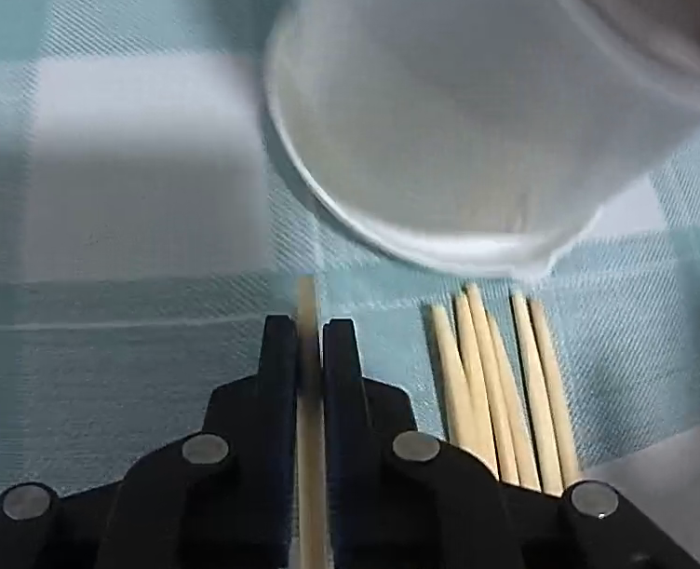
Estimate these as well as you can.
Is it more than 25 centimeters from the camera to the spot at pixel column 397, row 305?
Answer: nope
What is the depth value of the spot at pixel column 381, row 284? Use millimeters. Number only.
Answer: 162
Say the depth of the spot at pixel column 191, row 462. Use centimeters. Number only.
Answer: 7.6
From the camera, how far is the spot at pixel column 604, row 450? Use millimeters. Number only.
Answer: 163
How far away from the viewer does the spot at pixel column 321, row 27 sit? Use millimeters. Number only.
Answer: 129
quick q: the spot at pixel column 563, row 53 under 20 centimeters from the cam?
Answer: yep
